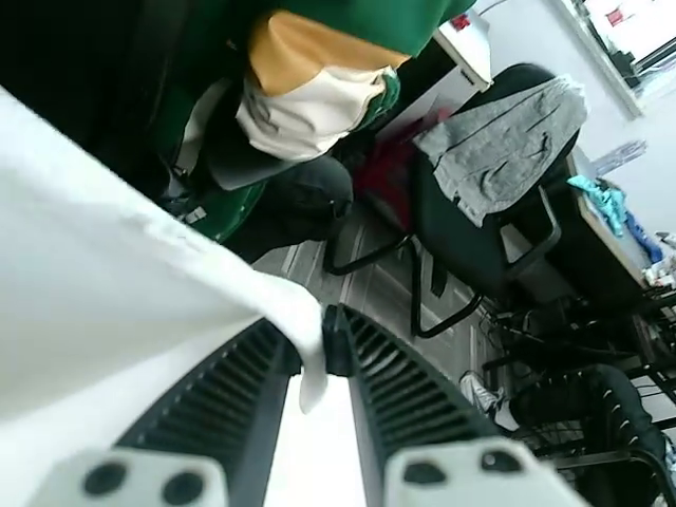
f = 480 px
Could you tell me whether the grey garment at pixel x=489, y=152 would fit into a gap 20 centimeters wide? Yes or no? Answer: no
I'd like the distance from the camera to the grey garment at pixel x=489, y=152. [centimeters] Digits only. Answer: 173.3
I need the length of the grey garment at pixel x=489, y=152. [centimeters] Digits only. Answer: 54.7
